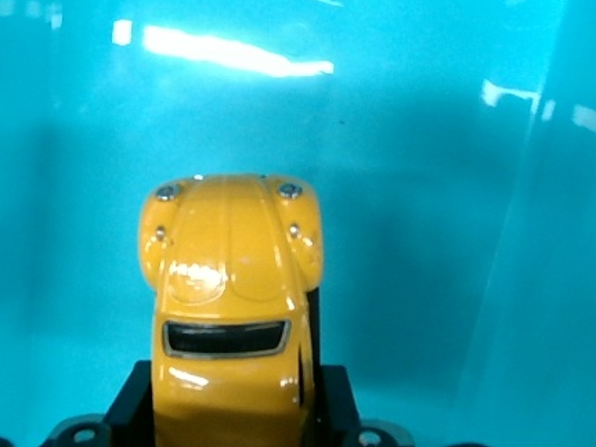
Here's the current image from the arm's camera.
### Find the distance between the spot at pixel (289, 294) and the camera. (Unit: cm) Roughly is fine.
Around 14 centimetres.

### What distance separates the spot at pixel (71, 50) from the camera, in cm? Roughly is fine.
Somewhere near 24 centimetres.

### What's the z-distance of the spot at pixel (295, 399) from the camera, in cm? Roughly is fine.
About 13 centimetres.

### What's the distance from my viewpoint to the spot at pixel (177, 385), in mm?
132 millimetres or so.

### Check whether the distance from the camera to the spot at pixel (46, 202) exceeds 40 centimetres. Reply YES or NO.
NO

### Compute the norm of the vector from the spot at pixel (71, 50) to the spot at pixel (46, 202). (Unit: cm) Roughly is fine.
Approximately 7 centimetres.

